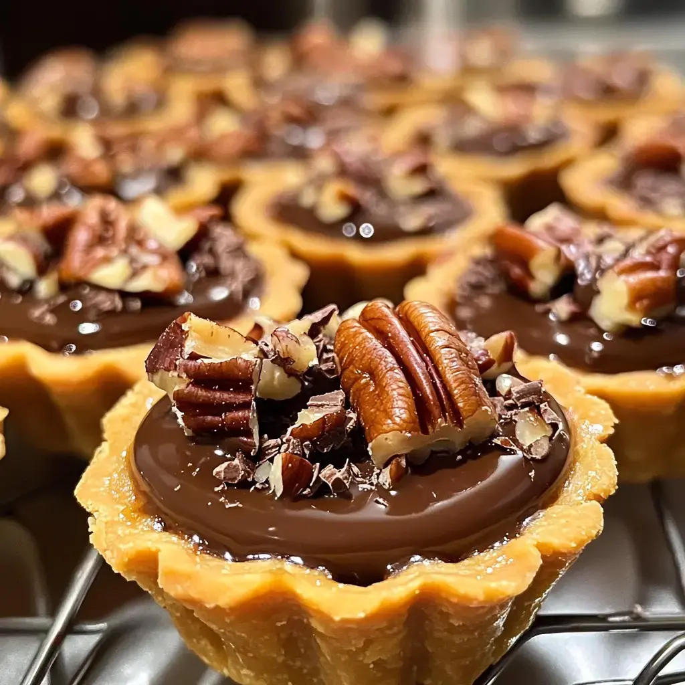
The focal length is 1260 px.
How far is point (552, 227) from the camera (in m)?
0.207
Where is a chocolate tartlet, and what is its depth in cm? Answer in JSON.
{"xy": [366, 218], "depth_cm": 24.5}
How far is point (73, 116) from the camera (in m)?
0.331
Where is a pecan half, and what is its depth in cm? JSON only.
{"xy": [411, 381], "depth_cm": 15.9}
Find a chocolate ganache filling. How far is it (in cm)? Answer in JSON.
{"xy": [346, 467], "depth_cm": 15.6}
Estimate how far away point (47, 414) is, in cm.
21.4
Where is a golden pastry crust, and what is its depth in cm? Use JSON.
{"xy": [354, 256], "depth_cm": 24.0}
